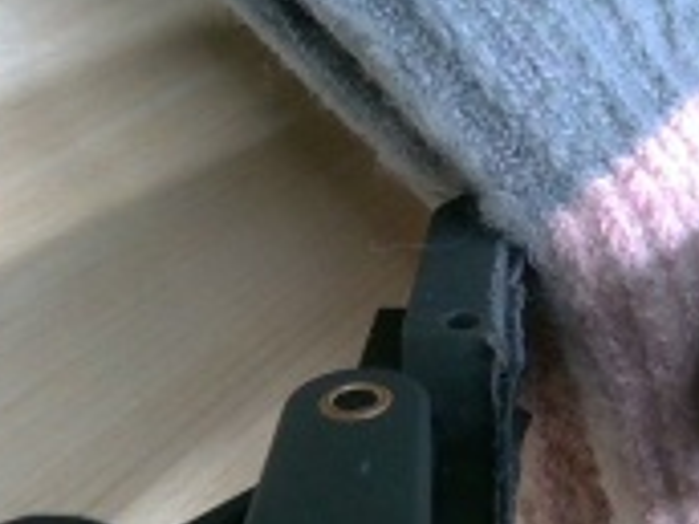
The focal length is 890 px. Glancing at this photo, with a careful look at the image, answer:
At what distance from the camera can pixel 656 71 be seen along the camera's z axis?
0.099 metres

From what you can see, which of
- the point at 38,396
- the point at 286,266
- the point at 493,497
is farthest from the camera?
the point at 286,266

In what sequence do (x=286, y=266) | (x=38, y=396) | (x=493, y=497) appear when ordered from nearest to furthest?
(x=493, y=497) < (x=38, y=396) < (x=286, y=266)

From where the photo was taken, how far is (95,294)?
0.130m

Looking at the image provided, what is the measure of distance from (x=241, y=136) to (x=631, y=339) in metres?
0.082

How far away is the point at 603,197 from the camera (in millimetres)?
84

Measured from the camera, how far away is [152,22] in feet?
0.475

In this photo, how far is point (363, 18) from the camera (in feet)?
0.269

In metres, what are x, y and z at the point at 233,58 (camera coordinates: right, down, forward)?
(-0.018, -0.034, 0.151)

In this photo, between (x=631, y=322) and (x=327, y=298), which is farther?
(x=327, y=298)

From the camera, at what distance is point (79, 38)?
138 millimetres

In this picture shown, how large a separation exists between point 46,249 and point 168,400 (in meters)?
0.026

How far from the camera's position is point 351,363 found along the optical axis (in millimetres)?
146

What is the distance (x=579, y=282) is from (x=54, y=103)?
0.084 metres

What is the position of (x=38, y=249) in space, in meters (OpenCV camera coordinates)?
(-0.040, -0.002, 0.128)

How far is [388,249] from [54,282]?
0.053 meters

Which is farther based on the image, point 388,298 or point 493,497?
point 388,298

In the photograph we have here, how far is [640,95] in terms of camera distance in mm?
95

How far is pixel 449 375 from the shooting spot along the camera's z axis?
71 millimetres

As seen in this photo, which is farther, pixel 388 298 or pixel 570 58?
pixel 388 298

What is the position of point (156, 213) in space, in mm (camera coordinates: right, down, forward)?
(-27, -7, 137)

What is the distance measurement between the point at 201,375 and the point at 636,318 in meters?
0.070
